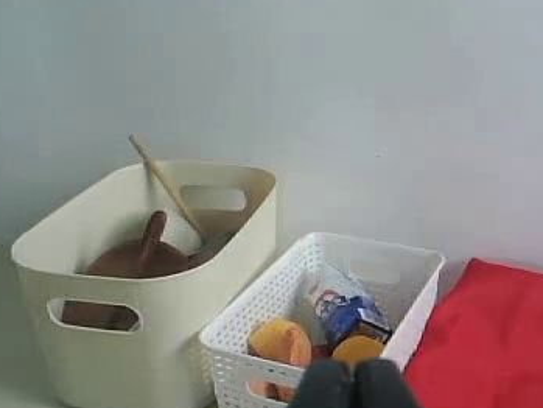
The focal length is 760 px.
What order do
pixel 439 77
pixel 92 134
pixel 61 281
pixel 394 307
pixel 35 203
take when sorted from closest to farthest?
pixel 61 281, pixel 439 77, pixel 394 307, pixel 92 134, pixel 35 203

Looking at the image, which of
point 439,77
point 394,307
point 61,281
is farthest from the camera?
point 394,307

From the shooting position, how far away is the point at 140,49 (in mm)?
798

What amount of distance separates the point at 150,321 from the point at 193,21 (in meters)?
0.308

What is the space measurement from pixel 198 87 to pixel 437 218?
27.6 cm

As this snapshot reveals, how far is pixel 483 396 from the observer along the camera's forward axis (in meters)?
0.625

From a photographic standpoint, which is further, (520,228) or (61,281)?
(520,228)

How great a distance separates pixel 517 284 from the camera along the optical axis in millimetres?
712

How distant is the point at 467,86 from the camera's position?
0.672m

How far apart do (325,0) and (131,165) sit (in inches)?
12.08

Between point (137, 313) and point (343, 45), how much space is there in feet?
0.988

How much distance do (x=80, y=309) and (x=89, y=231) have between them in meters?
0.135

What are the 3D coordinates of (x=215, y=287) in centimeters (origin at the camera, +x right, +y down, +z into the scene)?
(-4.5, 6.8, 63.5)

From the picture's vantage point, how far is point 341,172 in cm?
76.7

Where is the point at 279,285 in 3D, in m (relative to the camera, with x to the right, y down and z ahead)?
(0.008, 0.077, 0.724)

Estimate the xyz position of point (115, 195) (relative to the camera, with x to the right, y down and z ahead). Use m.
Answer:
(-0.159, -0.009, 0.814)

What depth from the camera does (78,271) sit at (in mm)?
749

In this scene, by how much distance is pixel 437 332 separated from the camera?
681mm

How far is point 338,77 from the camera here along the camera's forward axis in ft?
2.367

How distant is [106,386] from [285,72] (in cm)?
32.8

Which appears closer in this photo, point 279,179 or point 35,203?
point 279,179

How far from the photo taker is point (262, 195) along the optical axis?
78.4cm

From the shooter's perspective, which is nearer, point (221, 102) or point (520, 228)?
point (520, 228)
